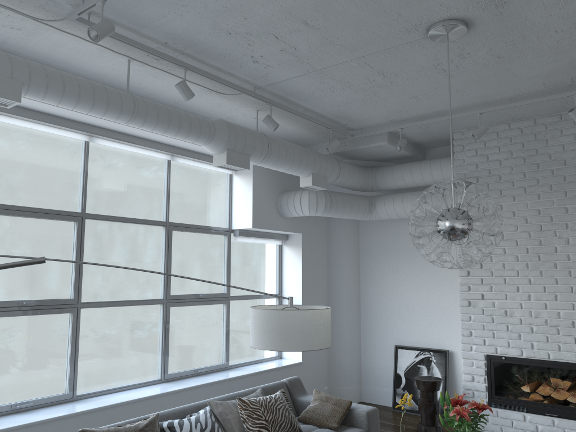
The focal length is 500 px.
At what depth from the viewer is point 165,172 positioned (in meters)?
18.7

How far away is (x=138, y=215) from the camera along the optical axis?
76.4ft

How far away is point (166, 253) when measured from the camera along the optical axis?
16.4 feet

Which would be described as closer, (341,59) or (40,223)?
(341,59)

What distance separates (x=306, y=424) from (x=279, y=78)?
2862 millimetres

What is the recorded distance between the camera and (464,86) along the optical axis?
422 centimetres

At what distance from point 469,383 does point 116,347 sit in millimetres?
19151

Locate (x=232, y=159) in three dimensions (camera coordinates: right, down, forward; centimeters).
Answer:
(-49, -50, 439)

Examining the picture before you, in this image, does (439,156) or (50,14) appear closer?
(50,14)

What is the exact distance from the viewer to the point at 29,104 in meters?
3.82

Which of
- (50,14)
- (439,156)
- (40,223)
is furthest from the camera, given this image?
(40,223)

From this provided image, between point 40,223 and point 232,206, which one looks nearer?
point 232,206

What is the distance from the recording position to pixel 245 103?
4.64 metres

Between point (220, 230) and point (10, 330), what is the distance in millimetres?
14639

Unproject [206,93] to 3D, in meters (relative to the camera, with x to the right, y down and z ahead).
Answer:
(-0.72, -1.08, 4.39)

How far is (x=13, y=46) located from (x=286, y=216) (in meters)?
3.33

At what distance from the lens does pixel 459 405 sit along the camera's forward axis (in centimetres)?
287

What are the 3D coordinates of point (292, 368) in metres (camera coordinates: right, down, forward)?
(0.05, 1.82, 5.94)

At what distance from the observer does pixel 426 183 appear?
5.85 metres

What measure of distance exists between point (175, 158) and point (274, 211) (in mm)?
1353

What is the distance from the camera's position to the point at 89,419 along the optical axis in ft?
12.8

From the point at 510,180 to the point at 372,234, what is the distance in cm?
203

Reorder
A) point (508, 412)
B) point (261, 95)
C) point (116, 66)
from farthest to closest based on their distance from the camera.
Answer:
point (508, 412) > point (261, 95) > point (116, 66)
